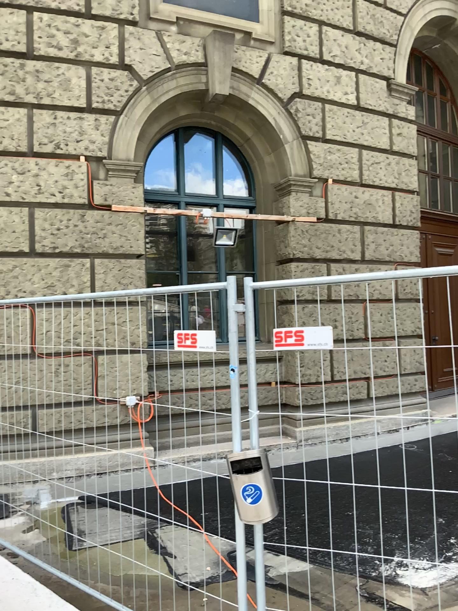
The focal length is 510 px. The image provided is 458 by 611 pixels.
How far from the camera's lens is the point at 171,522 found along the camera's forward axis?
4.23 metres

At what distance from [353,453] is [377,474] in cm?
13

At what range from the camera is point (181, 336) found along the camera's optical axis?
8.36 ft

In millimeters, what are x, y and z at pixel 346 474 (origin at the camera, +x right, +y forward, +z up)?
(511, 2242, -754)

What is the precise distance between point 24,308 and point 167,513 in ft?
6.93

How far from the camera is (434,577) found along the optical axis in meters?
2.92

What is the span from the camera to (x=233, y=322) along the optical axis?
234cm

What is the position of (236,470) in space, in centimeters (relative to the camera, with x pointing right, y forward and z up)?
(3, 217, -71)

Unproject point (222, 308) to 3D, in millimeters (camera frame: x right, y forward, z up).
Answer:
(-38, 2377, -19)

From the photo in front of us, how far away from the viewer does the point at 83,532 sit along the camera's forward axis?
4.18 m

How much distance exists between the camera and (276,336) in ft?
7.69

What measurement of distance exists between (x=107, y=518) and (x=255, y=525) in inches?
95.0

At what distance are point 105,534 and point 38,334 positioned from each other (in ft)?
6.10

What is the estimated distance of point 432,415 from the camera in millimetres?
2092

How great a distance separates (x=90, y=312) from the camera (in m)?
3.23

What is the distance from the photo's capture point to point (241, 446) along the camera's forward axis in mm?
2316
